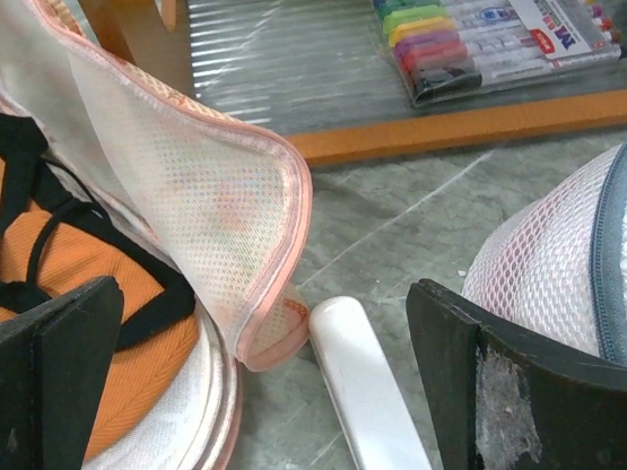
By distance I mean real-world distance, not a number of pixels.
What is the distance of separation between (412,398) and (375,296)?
0.187 feet

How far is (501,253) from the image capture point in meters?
0.23

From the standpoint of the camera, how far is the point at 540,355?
8.6 centimetres

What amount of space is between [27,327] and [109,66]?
0.12 metres

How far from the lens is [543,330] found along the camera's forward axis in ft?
0.58

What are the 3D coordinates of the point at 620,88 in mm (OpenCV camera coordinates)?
(196, -94, 323)

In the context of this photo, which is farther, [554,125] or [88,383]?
[554,125]

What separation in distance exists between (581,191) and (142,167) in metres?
0.19

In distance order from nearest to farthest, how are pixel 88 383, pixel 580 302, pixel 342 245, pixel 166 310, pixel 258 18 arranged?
pixel 88 383, pixel 580 302, pixel 166 310, pixel 342 245, pixel 258 18

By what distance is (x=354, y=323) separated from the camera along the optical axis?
0.772 feet

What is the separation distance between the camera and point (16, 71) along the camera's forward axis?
0.33 metres

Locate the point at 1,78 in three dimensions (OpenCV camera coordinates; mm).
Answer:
(-218, -109, 325)

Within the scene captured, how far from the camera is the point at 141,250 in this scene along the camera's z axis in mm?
269

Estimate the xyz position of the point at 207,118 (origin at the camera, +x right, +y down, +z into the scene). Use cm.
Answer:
(-4.2, -4.6, 19.0)

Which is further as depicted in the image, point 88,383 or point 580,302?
point 580,302

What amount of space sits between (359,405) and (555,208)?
0.12 metres

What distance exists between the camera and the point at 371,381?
8.80 inches

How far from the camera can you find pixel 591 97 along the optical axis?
0.31 meters

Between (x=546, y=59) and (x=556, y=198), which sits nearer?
(x=556, y=198)

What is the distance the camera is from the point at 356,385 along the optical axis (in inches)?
8.75

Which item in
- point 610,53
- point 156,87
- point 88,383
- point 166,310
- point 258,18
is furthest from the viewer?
point 258,18

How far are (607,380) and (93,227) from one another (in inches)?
10.17

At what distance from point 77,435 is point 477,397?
92 mm
